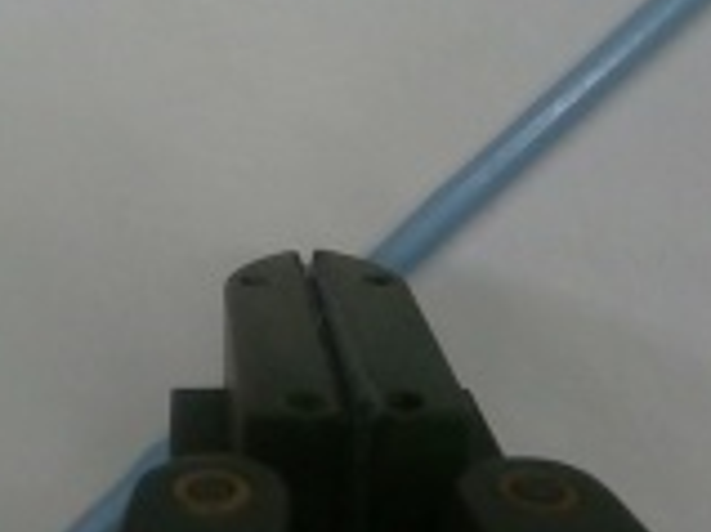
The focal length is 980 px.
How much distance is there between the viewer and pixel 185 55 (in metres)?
0.122

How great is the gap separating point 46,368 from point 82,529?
0.020 m

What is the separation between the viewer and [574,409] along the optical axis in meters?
0.108

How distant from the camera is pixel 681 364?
107mm

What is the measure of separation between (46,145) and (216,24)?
2.7 centimetres

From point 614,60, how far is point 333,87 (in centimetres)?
3.2

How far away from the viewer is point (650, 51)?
0.113m

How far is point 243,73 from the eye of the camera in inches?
4.75

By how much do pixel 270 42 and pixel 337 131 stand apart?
15mm

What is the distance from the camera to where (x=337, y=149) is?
117mm

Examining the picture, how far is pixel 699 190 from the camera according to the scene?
0.110 metres

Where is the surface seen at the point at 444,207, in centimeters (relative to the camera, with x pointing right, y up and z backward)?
(1.0, 0.7, -11.4)

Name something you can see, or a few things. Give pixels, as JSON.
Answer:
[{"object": "wire", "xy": [655, 15]}]

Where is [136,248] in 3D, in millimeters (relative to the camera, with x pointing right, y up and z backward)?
(-28, 2, -119)

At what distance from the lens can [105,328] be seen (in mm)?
118
